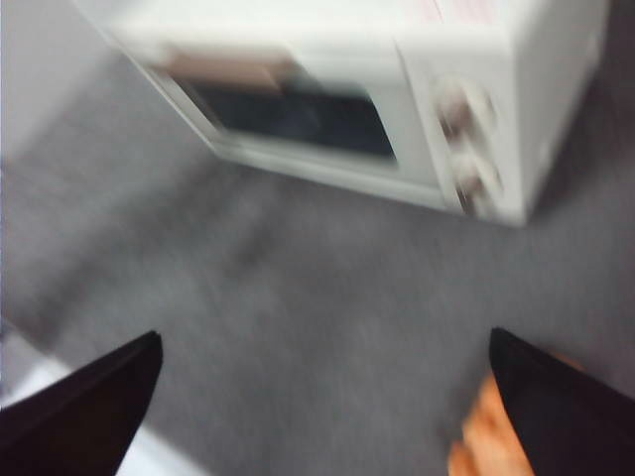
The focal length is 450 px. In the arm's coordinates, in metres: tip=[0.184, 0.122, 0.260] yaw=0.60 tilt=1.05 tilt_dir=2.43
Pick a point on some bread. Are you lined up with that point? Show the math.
Bread: pixel (483, 438)
Where the gripper would land if it went straight down: (466, 468)
Error right in the picture ≈ 0.014 m
Error up in the picture ≈ 0.016 m
Picture right, in the arm's axes = (cos(yaw), sin(yaw)) = (cos(0.60), sin(0.60)) = (0.825, 0.565)
Picture up, in the arm's axes = (-sin(yaw), cos(yaw)) = (-0.565, 0.825)
Move = error right × picture right + error up × picture up = 0.014 × (0.825, 0.565) + 0.016 × (-0.565, 0.825) = (0.003, 0.021) m
New position = tip + move = (0.184, 0.122) + (0.003, 0.021) = (0.187, 0.143) m
Length of the move = √(0.003² + 0.021²) = 0.021 m
Lined up (within 0.02 m)? 0.021 ≥ 0.02, so no
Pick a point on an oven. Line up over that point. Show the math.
Oven: pixel (338, 89)
Where the gripper would land if it went straight down: (466, 468)
Error right in the picture ≈ -0.025 m
Error up in the picture ≈ 0.220 m
Picture right, in the arm's axes = (cos(yaw), sin(yaw)) = (cos(0.60), sin(0.60)) = (0.825, 0.565)
Picture up, in the arm's axes = (-sin(yaw), cos(yaw)) = (-0.565, 0.825)
Move = error right × picture right + error up × picture up = -0.025 × (0.825, 0.565) + 0.220 × (-0.565, 0.825) = (-0.145, 0.167) m
New position = tip + move = (0.184, 0.122) + (-0.145, 0.167) = (0.039, 0.289) m
Length of the move = √((-0.145)² + 0.167²) = 0.221 m
Already lined up (within 0.02 m)? 0.221 ≥ 0.02, so no
